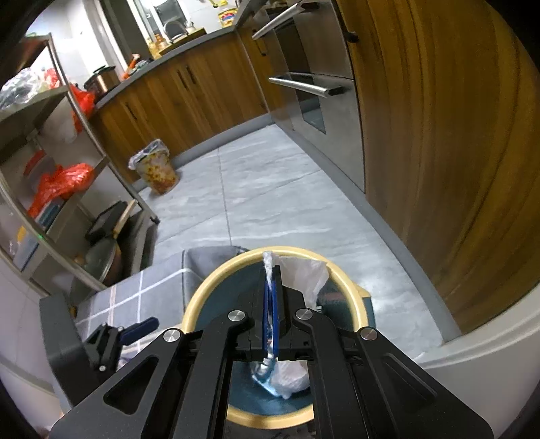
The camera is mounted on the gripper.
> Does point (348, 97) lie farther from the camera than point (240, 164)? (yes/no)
No
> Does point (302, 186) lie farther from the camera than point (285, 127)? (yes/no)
No
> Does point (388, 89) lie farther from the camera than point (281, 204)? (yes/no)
No
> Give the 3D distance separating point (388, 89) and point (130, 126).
Roughly 150.0 centimetres.
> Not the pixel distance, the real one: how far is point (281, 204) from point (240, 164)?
They're about 46.1 centimetres apart.
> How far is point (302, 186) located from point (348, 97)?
approx 47.2 centimetres
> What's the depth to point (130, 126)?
It's roughly 107.9 centimetres from the lens.
